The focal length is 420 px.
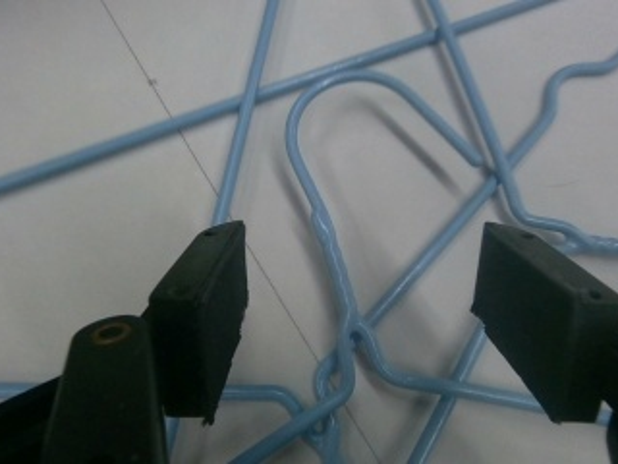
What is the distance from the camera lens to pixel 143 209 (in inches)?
5.84

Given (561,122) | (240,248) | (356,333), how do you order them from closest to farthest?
1. (240,248)
2. (356,333)
3. (561,122)

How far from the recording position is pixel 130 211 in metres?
0.148

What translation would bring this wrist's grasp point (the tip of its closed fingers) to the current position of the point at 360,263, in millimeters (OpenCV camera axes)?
(5, 4, 30)

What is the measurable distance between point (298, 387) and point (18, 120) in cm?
14.0

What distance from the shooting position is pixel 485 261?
93 millimetres

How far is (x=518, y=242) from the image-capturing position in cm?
8.5

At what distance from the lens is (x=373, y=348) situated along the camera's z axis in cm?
13.4

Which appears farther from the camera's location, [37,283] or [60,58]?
[60,58]

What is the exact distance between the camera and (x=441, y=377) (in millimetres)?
132

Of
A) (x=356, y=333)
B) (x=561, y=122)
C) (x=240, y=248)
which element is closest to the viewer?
(x=240, y=248)

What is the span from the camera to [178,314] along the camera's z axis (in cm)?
6.8

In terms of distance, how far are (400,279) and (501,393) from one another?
0.047 m

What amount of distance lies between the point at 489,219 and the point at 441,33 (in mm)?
79

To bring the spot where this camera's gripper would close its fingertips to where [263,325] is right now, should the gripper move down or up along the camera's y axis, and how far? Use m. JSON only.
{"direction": "down", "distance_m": 0.024}

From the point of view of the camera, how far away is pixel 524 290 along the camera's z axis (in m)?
0.079

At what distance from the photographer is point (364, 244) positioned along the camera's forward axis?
5.68 inches

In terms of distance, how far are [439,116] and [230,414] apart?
125 millimetres

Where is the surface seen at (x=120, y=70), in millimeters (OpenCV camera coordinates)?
(-72, -62, 163)

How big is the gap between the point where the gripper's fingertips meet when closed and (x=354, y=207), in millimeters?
39

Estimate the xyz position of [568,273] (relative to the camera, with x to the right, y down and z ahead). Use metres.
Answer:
(0.046, 0.007, 0.073)

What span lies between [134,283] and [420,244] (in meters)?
0.097

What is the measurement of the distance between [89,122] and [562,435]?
19.3 centimetres

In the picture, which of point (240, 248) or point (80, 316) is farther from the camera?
point (80, 316)

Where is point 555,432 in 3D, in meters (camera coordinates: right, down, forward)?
(0.077, 0.062, 0.127)

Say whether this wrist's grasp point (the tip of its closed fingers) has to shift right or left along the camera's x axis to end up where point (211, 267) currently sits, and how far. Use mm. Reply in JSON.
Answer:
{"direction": "left", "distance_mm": 31}

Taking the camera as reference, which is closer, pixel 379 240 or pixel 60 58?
pixel 379 240
